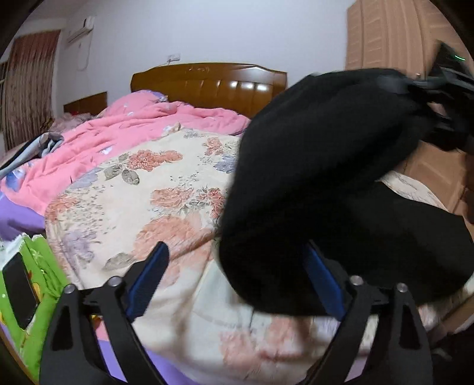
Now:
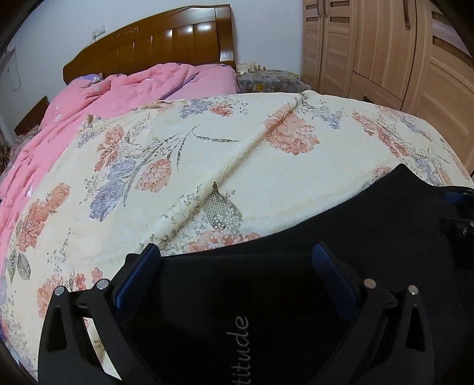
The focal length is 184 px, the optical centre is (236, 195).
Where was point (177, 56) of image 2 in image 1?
[235, 106]
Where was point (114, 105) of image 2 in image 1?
[190, 125]
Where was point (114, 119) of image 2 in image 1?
[209, 133]
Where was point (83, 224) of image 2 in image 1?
[210, 172]
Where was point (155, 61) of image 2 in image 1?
[217, 104]
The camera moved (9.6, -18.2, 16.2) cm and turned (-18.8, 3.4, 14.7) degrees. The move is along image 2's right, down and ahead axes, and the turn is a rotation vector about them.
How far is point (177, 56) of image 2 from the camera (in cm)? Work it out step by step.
Same point in image 1: (235, 106)
Lens distortion: too large to triangulate
Depth: about 105.6 cm
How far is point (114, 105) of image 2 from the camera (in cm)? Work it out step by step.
Same point in image 1: (190, 125)
Lens distortion: too large to triangulate
Depth: about 56.6 cm
